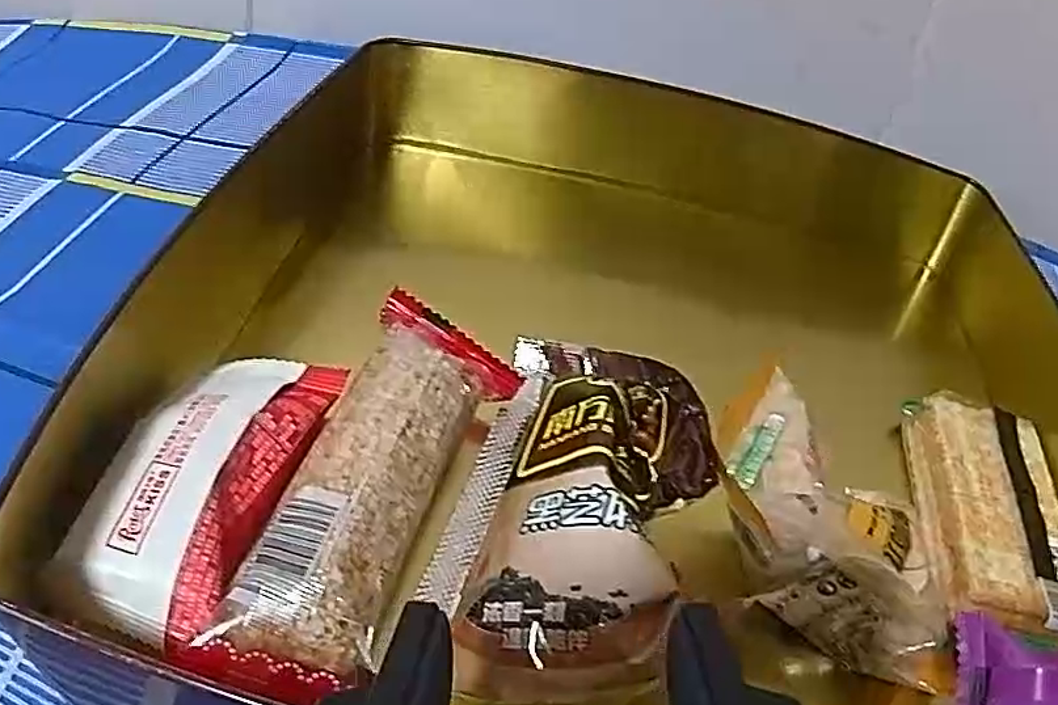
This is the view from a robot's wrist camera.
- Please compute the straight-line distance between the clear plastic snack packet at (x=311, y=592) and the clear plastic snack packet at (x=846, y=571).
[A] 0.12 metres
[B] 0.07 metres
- [A]
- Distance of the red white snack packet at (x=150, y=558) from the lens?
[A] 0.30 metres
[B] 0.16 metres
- [B]
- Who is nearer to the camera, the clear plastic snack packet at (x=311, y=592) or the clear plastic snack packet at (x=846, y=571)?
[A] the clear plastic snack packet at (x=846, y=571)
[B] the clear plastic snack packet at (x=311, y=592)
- [B]
